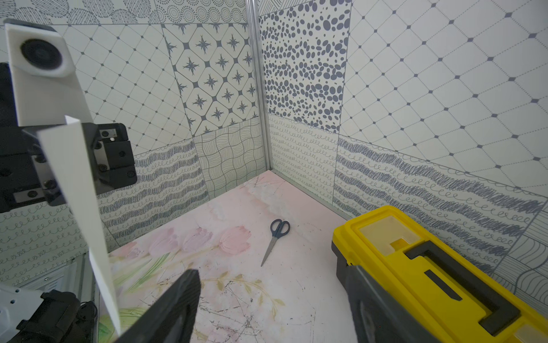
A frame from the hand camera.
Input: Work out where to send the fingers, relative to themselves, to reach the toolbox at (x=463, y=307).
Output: right: 0.276m, down: 0.205m, forward: 0.103m
